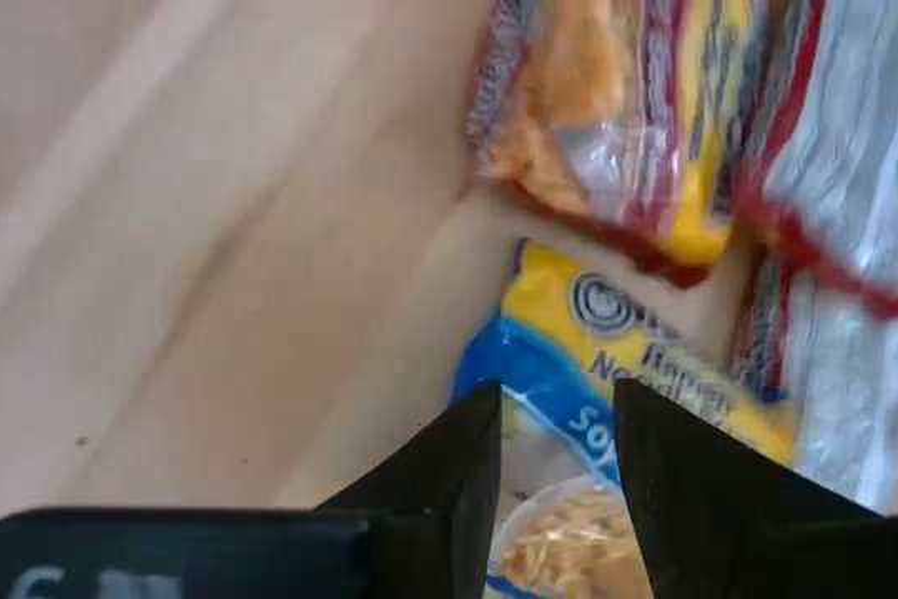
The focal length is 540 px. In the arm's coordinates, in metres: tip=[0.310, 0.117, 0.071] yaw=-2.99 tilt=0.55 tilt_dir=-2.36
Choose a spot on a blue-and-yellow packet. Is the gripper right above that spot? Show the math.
Blue-and-yellow packet: at (636, 360)
Going straight down, the gripper lands at: (430, 353)
Gap right in the image ~ 0.061 m
Gap up in the image ~ -0.002 m
Image right, in the arm's axes = (cos(yaw), sin(yaw)) = (cos(-2.99), sin(-2.99)) = (-0.989, -0.151)
Image up, in the arm's axes = (-sin(yaw), cos(yaw)) = (0.151, -0.989)
Move = gap right * image right + gap up * image up = 0.061 * (-0.989, -0.151) + (-0.002) * (0.151, -0.989) = (-0.061, -0.007) m
Target = tip + move = (0.310, 0.117) + (-0.061, -0.007) = (0.249, 0.110) m
Distance to move = sqrt((-0.061)**2 + (-0.007)**2) = 0.061 m
Lined up (within 0.02 m)? 0.061 >= 0.02, so no
